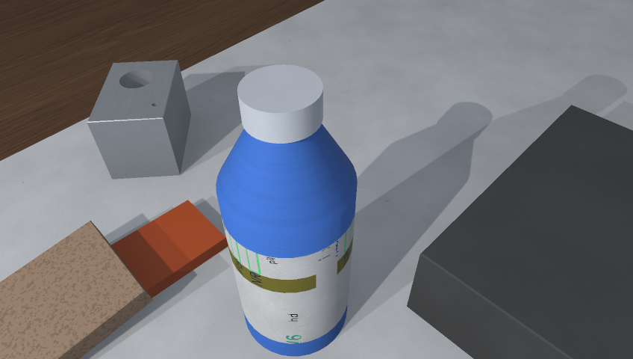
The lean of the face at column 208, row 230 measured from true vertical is 90°.
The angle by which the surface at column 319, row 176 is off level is 61°.
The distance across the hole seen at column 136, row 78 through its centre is 2.5 cm.
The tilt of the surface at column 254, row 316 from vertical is 0°.
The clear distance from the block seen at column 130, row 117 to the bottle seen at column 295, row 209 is 11.1 cm.
